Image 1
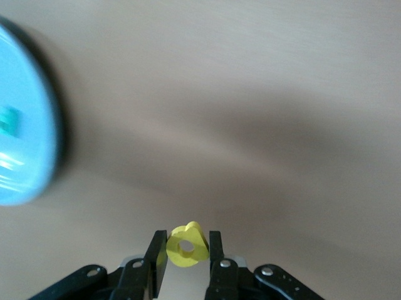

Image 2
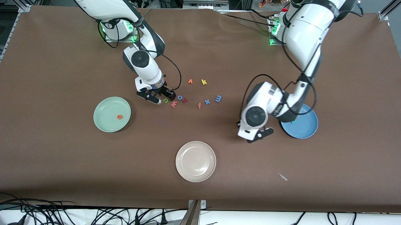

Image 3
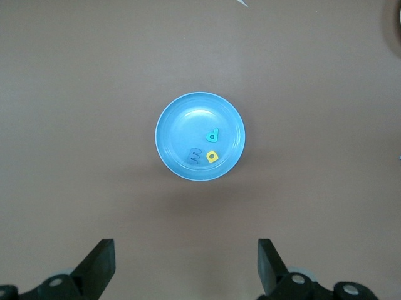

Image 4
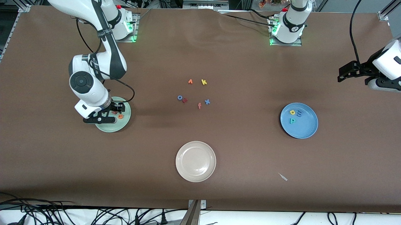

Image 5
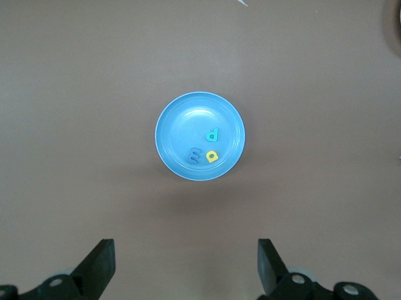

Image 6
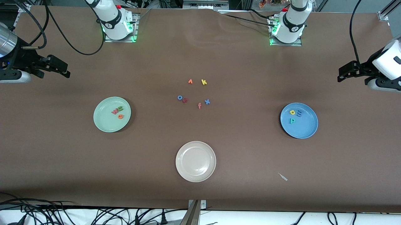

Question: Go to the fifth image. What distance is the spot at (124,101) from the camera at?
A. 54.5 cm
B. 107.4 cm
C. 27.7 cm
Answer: A

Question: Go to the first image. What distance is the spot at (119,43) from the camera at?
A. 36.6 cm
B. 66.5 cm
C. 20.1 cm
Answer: C

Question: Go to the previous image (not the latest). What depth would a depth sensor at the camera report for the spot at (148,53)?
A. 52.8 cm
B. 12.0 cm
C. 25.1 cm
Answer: A

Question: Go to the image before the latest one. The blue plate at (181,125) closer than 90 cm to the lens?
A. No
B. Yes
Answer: B

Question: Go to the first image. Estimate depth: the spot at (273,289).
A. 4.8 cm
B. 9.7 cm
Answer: B

